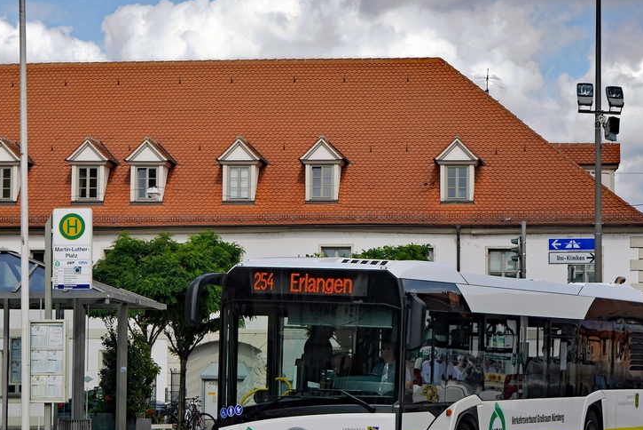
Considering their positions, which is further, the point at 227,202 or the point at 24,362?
the point at 227,202

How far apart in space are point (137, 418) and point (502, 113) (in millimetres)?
32079

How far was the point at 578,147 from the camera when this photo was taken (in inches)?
2108

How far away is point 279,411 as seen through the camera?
54.9 feet

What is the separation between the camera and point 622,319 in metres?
23.5

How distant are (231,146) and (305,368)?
32797 millimetres

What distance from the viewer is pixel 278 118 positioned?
5171 centimetres

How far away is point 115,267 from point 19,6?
64.2 feet

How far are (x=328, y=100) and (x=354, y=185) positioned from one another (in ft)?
17.2

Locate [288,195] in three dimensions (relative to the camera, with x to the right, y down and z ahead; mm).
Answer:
(-1225, -711, 48485)

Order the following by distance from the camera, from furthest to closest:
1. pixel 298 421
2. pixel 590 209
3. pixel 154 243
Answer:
pixel 590 209
pixel 154 243
pixel 298 421

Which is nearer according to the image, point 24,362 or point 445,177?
point 24,362

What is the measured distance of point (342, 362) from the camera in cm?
1659

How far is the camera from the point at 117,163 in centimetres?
4981

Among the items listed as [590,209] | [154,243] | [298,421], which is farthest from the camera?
[590,209]

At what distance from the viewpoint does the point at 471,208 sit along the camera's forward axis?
1882 inches

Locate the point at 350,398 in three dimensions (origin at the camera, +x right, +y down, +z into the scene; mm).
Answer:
(372, 2324, 16442)

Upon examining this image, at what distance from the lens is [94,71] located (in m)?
55.1

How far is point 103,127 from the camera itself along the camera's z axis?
52021 mm

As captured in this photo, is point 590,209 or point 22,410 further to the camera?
point 590,209

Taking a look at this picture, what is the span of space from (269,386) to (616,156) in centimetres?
3905

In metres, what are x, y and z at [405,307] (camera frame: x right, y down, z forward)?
(1.08, 1.19, 16.68)

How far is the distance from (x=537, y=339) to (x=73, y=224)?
7528 mm
